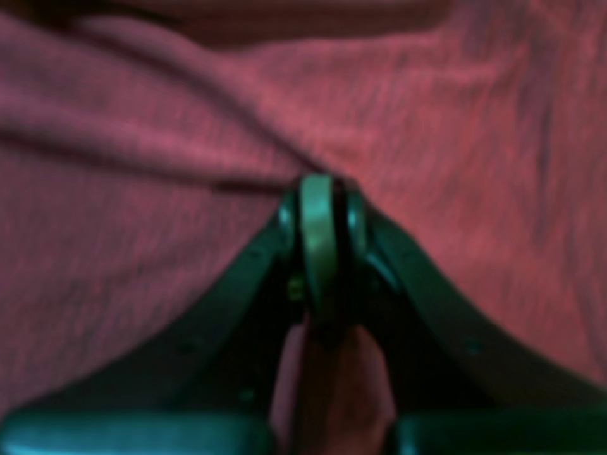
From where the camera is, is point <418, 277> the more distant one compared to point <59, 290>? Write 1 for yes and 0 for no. 0
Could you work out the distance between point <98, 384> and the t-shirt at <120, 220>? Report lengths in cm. about 7.2 centimeters
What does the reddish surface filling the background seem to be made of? Soft fabric
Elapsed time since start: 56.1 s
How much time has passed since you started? 56.1 seconds
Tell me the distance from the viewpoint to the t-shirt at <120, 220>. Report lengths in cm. about 11.4 centimeters
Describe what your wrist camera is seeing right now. A dark, blurry close-up shows a reddish, wrinkled surface filling most of the view. Dark greenish gripper parts reach up from the bottom edge and meet near the middle, where folds gather around their tip.
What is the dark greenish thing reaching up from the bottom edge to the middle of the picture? It looks like your own gripper, with its fingers coming together at the tip.
